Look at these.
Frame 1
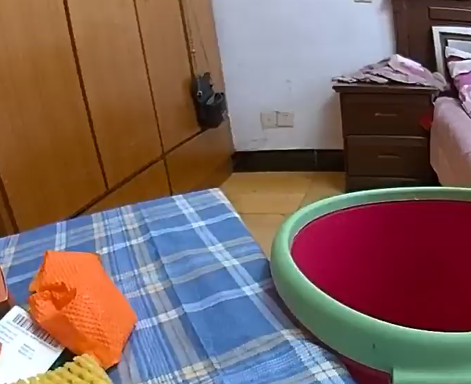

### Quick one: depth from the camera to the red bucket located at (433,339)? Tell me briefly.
0.202 metres or so.

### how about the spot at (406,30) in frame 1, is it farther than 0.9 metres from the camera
yes

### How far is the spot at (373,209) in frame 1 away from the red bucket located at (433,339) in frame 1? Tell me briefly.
About 0.217 metres, straight-line.

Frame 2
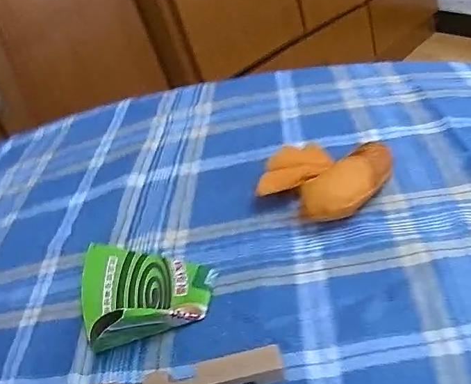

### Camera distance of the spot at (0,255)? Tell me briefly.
Around 0.269 metres.

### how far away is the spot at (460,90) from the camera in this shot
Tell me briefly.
It's roughly 0.289 metres from the lens.

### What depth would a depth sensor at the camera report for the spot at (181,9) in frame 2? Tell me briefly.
Maybe 0.810 metres.

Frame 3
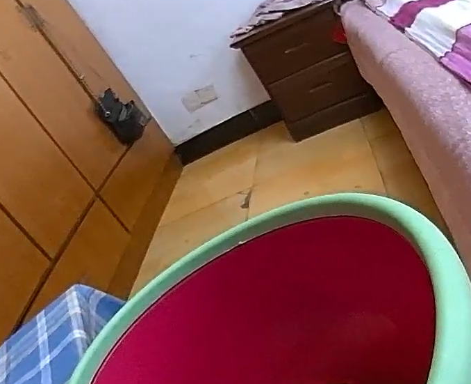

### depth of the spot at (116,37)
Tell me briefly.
The depth is 2.037 metres.

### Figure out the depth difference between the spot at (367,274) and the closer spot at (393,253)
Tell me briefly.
Depth difference is 0.038 metres.

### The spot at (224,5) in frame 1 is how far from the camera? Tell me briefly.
Roughly 2.168 metres.

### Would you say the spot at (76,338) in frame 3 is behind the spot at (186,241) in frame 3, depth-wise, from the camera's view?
no

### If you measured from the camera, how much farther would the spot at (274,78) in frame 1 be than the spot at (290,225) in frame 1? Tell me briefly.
The spot at (274,78) in frame 1 is farther by 1.901 metres.

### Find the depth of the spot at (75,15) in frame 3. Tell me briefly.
Somewhere near 1.921 metres.

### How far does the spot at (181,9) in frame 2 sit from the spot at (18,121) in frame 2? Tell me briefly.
About 0.383 metres.

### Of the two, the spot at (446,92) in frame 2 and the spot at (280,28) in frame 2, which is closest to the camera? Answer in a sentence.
The spot at (446,92) in frame 2 is closer to the camera.

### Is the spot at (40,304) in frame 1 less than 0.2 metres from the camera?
no

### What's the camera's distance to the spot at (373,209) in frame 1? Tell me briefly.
Roughly 0.409 metres.

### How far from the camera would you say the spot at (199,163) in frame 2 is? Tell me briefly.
Depth: 0.281 metres.

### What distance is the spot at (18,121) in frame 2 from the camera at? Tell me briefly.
Roughly 0.765 metres from the viewpoint.

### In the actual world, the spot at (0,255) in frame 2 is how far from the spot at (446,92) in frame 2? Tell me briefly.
Best guess: 0.342 metres.

